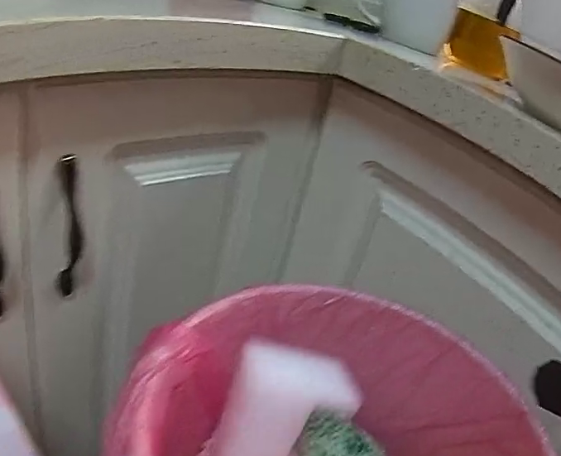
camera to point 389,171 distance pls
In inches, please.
roughly 18.9 inches

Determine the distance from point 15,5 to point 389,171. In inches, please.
roughly 13.7 inches

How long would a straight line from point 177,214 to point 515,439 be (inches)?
roughly 13.0 inches

